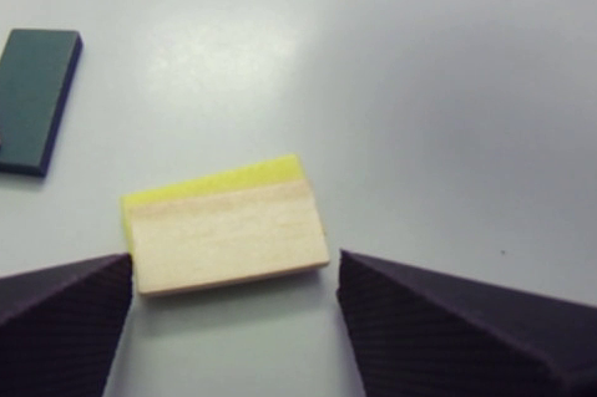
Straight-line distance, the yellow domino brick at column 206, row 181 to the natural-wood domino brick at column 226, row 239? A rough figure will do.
14 mm

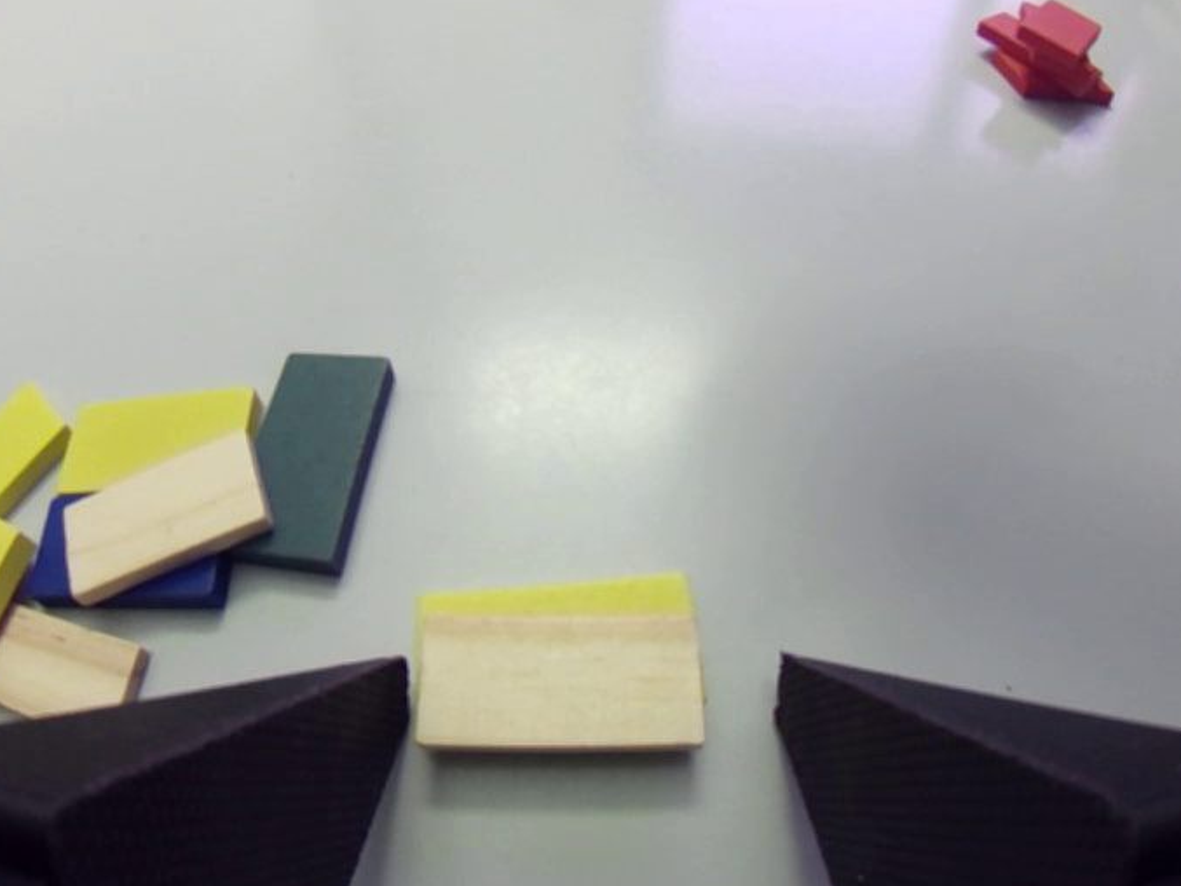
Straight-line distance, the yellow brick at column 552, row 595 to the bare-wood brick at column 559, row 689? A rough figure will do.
16 mm

